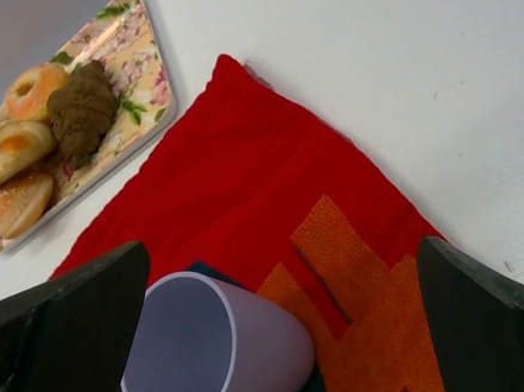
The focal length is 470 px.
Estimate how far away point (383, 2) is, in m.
0.37
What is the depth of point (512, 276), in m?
0.26
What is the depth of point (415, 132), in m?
0.32
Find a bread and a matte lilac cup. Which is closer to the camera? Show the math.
Bread: at (20, 204), depth ≈ 47.0 cm
Matte lilac cup: at (213, 359), depth ≈ 29.1 cm
Comparison: 29.1 < 47.0
Closer to the camera: matte lilac cup
